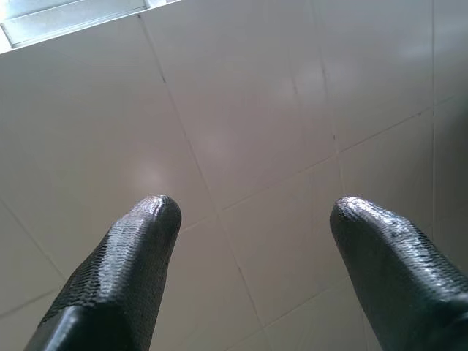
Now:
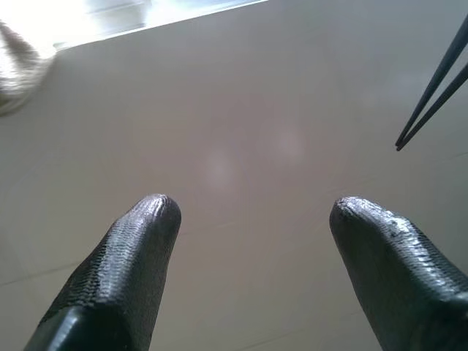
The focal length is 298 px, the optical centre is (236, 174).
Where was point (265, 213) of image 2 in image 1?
[196, 227]
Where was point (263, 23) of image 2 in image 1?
[159, 36]
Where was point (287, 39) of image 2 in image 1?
[188, 50]
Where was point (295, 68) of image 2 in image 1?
[201, 79]
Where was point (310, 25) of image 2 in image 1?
[209, 34]
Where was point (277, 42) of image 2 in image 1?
[178, 55]
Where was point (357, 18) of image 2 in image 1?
[256, 24]
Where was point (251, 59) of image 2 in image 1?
[152, 75]
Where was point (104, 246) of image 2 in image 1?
on the gripper
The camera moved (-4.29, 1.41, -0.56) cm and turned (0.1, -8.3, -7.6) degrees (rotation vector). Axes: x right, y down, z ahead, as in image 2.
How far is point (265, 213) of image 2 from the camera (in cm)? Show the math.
In image 1: (196, 227)
Lens distortion: small
Without the rotation = (196, 227) rotated by (-0.1, 8.3, 7.6) degrees = (233, 224)
Disparity in x = 233 − 265 = -32 px
Pixels from centre = 233 − 236 = -3 px
Depth = (focal length × move right − pixels from centre × move ahead) / disparity = (298 × (-4.29) − (-3) × (-0.56)) / (-32) = (-1278.42 − 1.68) / (-32) = -1280.1 / (-32) = 40.0 cm
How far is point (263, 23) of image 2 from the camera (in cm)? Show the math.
In image 1: (159, 36)
Lens distortion: small
Without the rotation = (159, 36) rotated by (-0.1, 8.3, 7.6) degrees = (222, 34)
Disparity in x = 222 − 263 = -41 px
Pixels from centre = 222 − 236 = -14 px
Depth = (focal length × move right − pixels from centre × move ahead) / disparity = (298 × (-4.29) − (-14) × (-0.56)) / (-41) = (-1278.42 − 7.84) / (-41) = -1286.26 / (-41) = 31.4 cm
